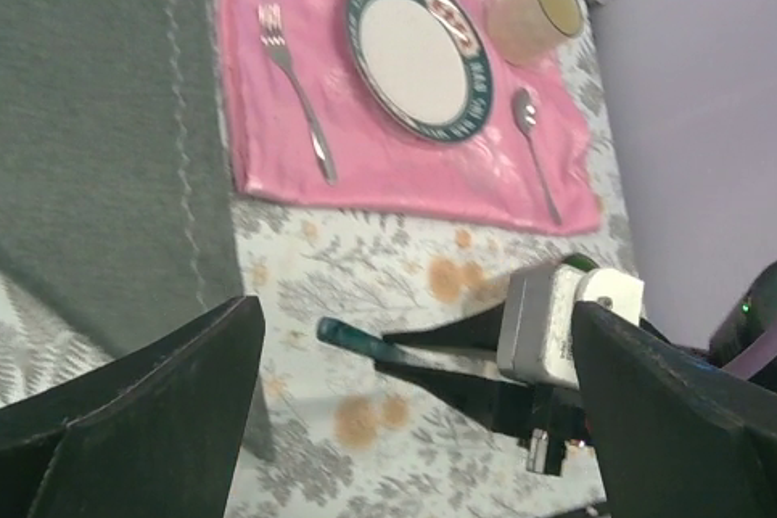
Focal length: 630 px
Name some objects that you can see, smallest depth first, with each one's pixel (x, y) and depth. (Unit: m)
1. silver fork: [274, 42], 0.550 m
2. silver spoon: [525, 111], 0.763 m

